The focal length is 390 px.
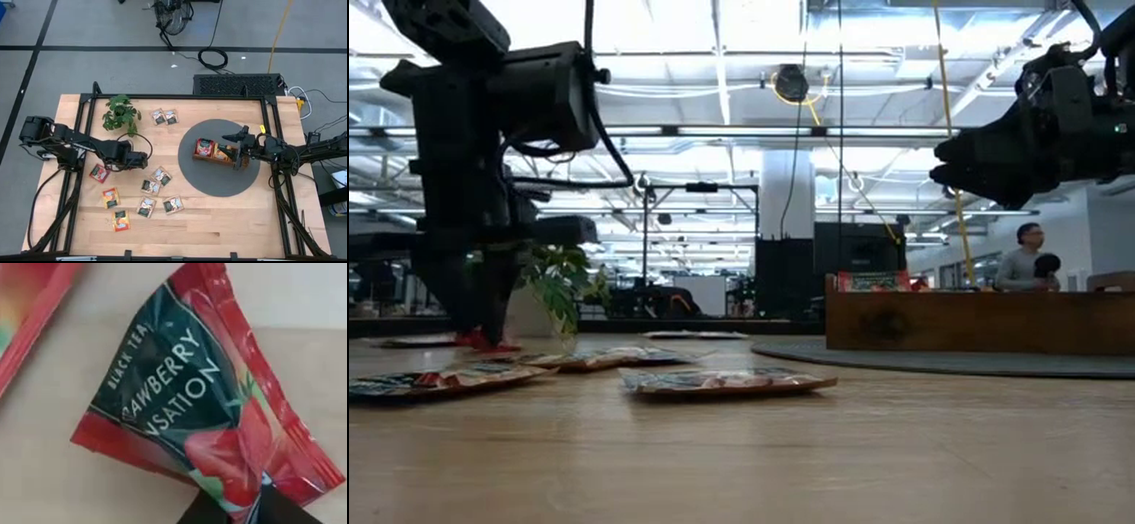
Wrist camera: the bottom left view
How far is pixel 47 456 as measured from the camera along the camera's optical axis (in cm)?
9.1

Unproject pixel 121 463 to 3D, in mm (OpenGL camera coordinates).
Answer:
(-12, -17, -93)

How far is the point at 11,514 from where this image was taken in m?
0.092

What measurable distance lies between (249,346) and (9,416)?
0.187ft

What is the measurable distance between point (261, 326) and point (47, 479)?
61 mm

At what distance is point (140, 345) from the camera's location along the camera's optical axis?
88 mm

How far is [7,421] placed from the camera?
91mm

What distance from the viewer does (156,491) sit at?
93 mm

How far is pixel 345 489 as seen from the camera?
93 millimetres

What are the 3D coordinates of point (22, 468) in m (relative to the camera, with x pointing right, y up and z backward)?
(-0.035, -0.017, -0.091)

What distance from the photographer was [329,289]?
9.0 centimetres

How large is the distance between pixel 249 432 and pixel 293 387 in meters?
0.015

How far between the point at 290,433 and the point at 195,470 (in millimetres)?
25

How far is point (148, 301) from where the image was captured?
8.8 cm

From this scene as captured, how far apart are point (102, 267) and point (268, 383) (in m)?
0.045

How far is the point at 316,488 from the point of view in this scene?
0.305 feet

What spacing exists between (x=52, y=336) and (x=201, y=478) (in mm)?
46

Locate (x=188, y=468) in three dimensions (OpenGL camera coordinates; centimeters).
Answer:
(0.3, -1.7, -8.6)
